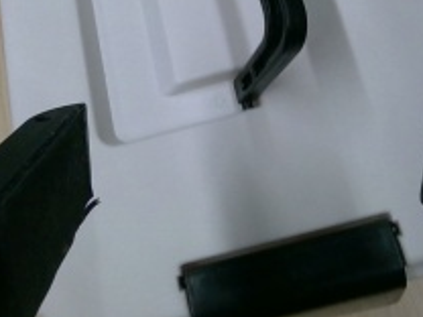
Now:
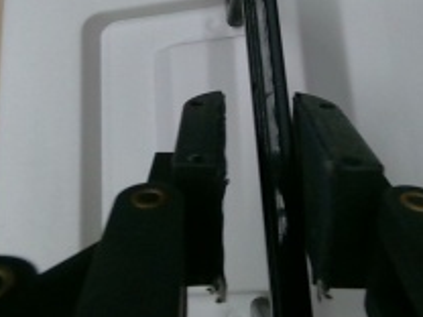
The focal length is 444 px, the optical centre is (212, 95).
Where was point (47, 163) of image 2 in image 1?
[49, 15]
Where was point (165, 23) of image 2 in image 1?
out of view
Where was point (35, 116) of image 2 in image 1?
out of view
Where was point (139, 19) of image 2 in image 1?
out of view
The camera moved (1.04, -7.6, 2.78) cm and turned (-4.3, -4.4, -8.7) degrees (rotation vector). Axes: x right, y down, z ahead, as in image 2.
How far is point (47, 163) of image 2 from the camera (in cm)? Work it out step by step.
Match in image 1: (49, 15)
Lens distortion: small
Without the rotation = (49, 15) rotated by (4.3, 4.4, 8.7) degrees = (100, -39)
Disparity in y = -39 - 163 = -202 px
Pixels from centre = -39 - 95 = -134 px
Depth = (focal length · move down - pixels from centre · move ahead) / disparity = (444 · (-7.6) - (-134) · 2.78) / (-202) = (-3374.4 - (-372.52)) / (-202) = -3001.88 / (-202) = 14.9 cm
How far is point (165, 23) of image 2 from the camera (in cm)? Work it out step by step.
Match in image 1: out of view, so can't triangulate
Depth by eye ≈ 15.8 cm
